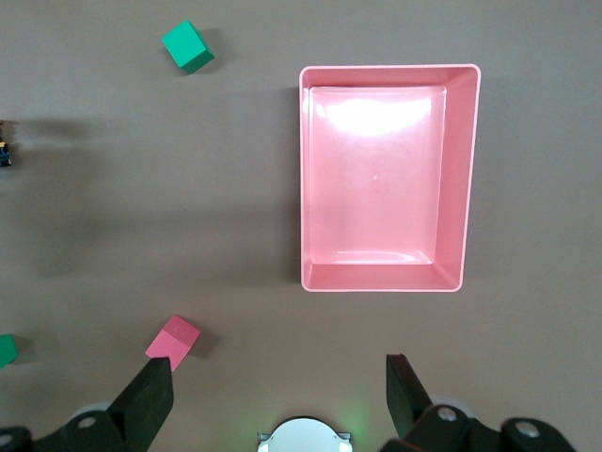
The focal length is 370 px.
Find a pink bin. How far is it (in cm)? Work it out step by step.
Position in the image: (388, 131)
Endpoints: (390, 66), (390, 290)
Size in pixels = 290 - 66 = 224 px
Physical size ~ 32.3 cm
Depth = focal length * physical size / size in pixels = 370 * 32.3 / 224 = 53.4 cm
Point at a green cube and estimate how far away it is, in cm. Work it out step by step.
Position in the image: (184, 42)
Endpoints: (173, 57), (202, 37)
Size in pixels = sqrt((202 - 173)**2 + (57 - 37)**2) = 35 px
Physical size ~ 5.2 cm
Depth = focal length * physical size / size in pixels = 370 * 5.2 / 35 = 55.0 cm
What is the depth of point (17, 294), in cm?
68.7
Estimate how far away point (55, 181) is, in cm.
63.3
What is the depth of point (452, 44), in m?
0.558
